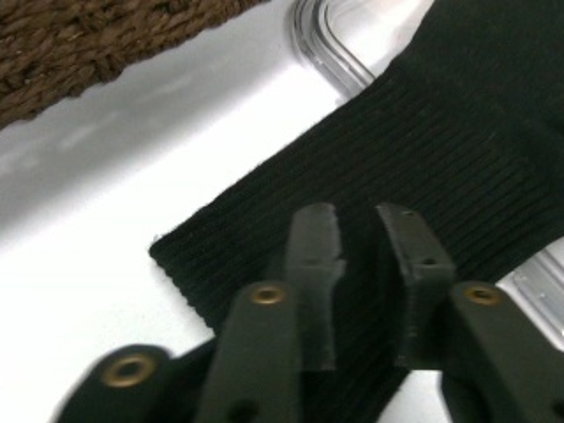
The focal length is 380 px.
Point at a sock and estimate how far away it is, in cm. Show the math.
Pixel: (487, 136)
Endpoints: (363, 92), (510, 270)
Size in pixels = sqrt((510 - 363)^2 + (270 - 92)^2) = 231 px
Actual size: about 6.9 cm
Depth = focal length * actual size / size in pixels = 380 * 6.9 / 231 = 11.4 cm
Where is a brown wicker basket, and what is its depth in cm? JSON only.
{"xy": [30, 50], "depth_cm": 9.9}
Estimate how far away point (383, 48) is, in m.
0.149
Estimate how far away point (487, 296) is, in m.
0.066
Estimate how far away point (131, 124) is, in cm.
12.0
